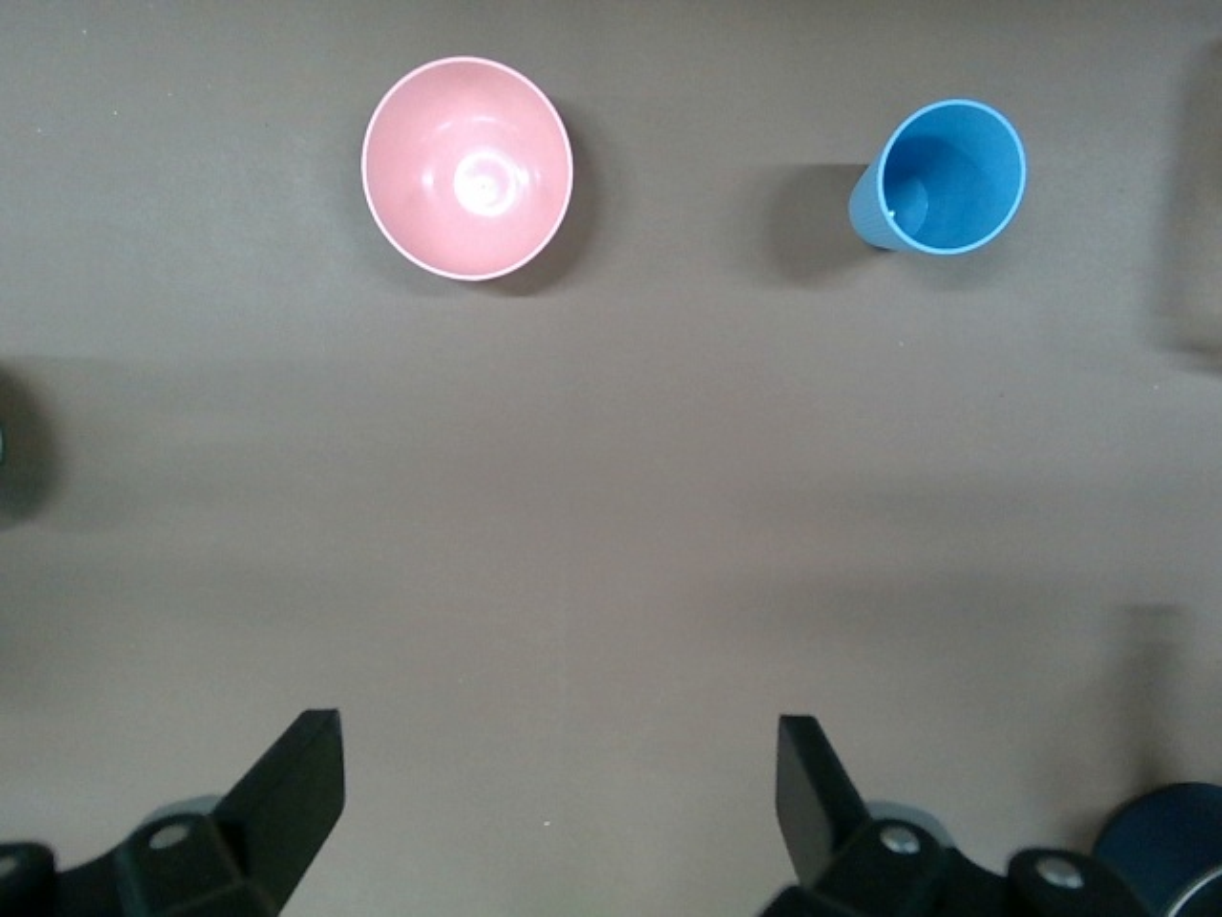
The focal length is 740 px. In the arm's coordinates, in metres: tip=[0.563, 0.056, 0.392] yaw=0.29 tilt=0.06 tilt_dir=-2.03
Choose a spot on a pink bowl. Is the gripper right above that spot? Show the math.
Pink bowl: at (468, 153)
Going straight down, the gripper lands at: (616, 459)
Gap right in the image ~ -0.099 m
Gap up in the image ~ 0.215 m
Image right, in the arm's axes = (cos(yaw), sin(yaw)) = (cos(0.29), sin(0.29)) = (0.958, 0.286)
Image up, in the arm's axes = (-sin(yaw), cos(yaw)) = (-0.286, 0.958)
Move = gap right * image right + gap up * image up = -0.099 * (0.958, 0.286) + 0.215 * (-0.286, 0.958) = (-0.156, 0.178) m
Goal = tip + move = (0.563, 0.056) + (-0.156, 0.178) = (0.407, 0.234) m
Distance to move = sqrt((-0.156)**2 + 0.178**2) = 0.237 m
Lined up (within 0.02 m)? 0.237 >= 0.02, so no
